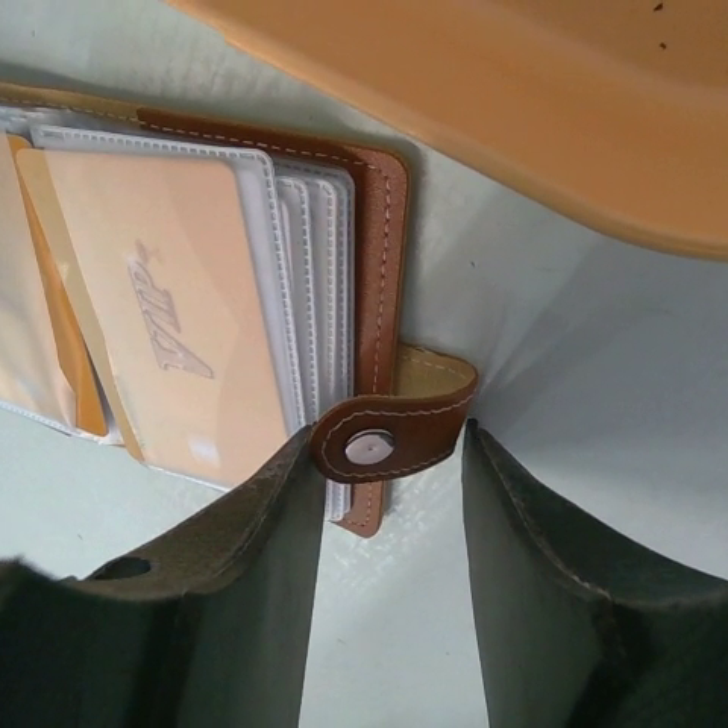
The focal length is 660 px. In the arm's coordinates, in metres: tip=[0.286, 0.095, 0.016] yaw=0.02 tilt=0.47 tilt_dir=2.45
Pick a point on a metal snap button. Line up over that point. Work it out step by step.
Metal snap button: pixel (369, 446)
Where the gripper would land: (393, 438)
Gap right in the picture ≈ 0.001 m
Gap up in the picture ≈ 0.012 m
Picture right, in the arm's axes = (cos(yaw), sin(yaw)) = (cos(0.02), sin(0.02)) = (1.000, 0.020)
Picture up, in the arm's axes = (-sin(yaw), cos(yaw)) = (-0.020, 1.000)
Move = gap right × picture right + gap up × picture up = 0.001 × (1.000, 0.020) + 0.012 × (-0.020, 1.000) = (0.001, 0.012) m
Goal = tip + move = (0.286, 0.095) + (0.001, 0.012) = (0.287, 0.107) m
Distance to move = √(0.001² + 0.012²) = 0.012 m
Lined up to begin with (within 0.02 m)? 0.012 < 0.02, so yes
